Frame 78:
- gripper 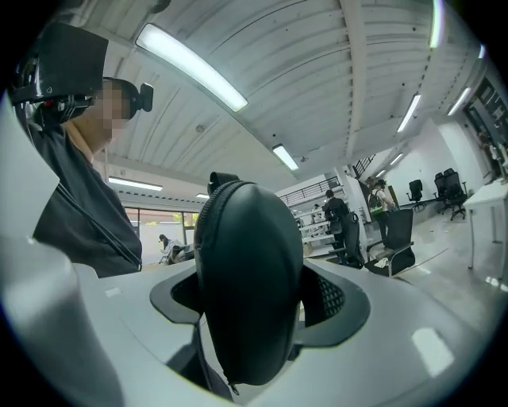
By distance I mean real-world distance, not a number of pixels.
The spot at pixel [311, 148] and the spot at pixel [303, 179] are 1.59 m apart.
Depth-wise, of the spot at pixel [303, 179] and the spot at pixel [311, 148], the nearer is the spot at pixel [311, 148].
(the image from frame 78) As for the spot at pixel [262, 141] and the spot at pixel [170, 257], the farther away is the spot at pixel [262, 141].
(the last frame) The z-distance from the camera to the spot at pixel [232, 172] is 3.27 m.
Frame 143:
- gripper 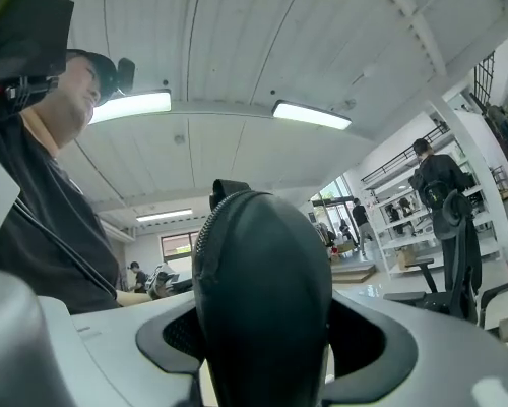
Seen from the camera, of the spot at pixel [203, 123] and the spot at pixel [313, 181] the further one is the spot at pixel [313, 181].
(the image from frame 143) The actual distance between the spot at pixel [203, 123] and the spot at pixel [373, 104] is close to 2.66 m.
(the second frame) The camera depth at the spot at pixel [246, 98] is 1.65 m.
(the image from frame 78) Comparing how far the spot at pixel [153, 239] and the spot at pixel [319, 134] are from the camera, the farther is the spot at pixel [153, 239].
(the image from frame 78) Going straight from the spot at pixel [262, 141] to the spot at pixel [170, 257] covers 2.25 m.
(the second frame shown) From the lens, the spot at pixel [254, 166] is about 3.06 m away.
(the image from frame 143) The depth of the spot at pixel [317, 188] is 4.64 m.
